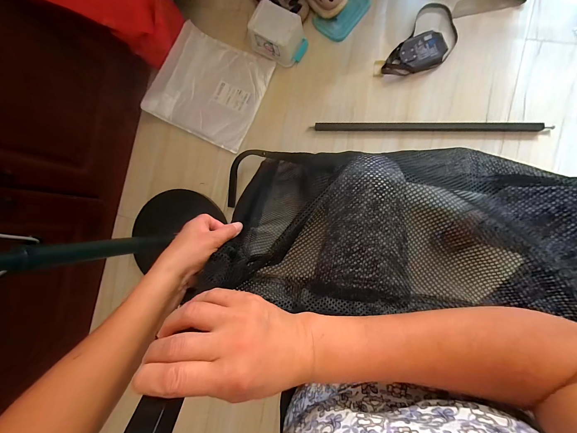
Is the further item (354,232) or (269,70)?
(269,70)

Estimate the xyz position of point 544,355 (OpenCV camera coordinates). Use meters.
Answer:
(0.175, 0.095, 0.174)

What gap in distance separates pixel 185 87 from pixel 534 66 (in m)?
1.10

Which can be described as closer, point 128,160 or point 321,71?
point 321,71

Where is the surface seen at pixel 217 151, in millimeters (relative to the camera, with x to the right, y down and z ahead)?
(-244, -223, 875)

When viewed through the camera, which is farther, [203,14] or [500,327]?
[203,14]

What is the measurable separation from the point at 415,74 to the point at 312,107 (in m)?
0.33

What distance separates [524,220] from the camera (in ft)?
1.11

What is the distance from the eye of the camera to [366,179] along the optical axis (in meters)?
0.32

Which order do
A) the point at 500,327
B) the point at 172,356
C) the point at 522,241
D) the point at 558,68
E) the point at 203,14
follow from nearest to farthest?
the point at 172,356 < the point at 500,327 < the point at 522,241 < the point at 558,68 < the point at 203,14

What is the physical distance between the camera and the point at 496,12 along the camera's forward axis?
77.5cm

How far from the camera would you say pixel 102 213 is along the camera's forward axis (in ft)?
2.89

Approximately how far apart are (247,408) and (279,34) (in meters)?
1.32

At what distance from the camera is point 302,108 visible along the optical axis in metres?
0.83

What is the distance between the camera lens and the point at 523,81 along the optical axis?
75.7 cm

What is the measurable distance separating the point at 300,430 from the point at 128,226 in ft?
3.00

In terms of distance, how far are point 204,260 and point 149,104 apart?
0.82m

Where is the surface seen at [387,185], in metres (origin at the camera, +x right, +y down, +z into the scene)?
(0.124, -0.039, 0.319)

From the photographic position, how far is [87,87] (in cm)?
72.9

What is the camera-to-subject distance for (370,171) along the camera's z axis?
1.061 feet

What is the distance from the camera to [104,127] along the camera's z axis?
0.81m

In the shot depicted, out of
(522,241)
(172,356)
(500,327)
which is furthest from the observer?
(522,241)
